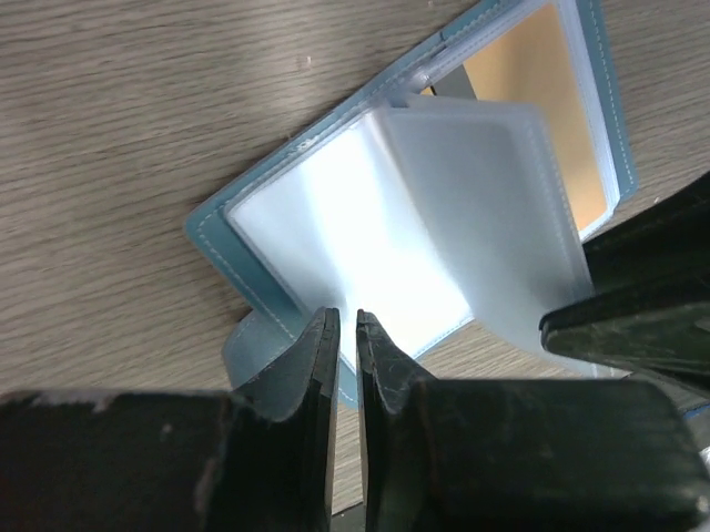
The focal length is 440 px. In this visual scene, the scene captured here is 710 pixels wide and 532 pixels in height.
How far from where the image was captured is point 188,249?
0.137 m

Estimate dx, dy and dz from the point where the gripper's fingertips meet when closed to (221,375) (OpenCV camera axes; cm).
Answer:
(-4.6, 2.1, 0.9)

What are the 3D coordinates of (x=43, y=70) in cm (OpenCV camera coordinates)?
(-7.9, -5.0, 10.9)

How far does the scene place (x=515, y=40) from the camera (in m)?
0.138

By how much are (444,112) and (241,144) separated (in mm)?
60

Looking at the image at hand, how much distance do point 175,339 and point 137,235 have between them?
38 mm

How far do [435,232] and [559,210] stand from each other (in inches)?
2.03

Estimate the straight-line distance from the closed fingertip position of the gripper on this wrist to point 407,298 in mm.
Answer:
27

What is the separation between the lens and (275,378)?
8.7 cm

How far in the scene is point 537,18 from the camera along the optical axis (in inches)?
5.51

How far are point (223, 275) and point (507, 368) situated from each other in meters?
0.144

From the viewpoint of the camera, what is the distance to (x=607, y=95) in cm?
16.5

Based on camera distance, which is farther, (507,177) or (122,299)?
(122,299)

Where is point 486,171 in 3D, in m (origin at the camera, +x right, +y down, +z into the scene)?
(0.034, -0.026, 0.114)

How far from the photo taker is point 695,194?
0.333 ft

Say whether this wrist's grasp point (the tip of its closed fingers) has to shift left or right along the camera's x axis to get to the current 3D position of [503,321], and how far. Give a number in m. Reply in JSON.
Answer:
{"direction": "right", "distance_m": 0.056}

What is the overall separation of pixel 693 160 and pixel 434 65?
0.497 ft

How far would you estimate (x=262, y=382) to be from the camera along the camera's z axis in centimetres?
8.5

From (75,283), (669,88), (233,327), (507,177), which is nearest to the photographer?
(507,177)

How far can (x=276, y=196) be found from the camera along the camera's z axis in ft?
0.436

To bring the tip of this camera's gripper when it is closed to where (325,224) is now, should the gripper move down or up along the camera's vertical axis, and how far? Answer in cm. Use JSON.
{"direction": "up", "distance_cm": 3.2}

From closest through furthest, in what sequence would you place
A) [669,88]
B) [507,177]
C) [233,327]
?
[507,177] → [233,327] → [669,88]

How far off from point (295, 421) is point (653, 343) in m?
0.096

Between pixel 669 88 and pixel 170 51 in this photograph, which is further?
pixel 669 88

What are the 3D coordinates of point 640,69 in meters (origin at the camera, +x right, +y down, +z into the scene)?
(0.114, -0.080, 0.172)

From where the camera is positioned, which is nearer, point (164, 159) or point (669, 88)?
point (164, 159)

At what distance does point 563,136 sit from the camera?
0.159 meters
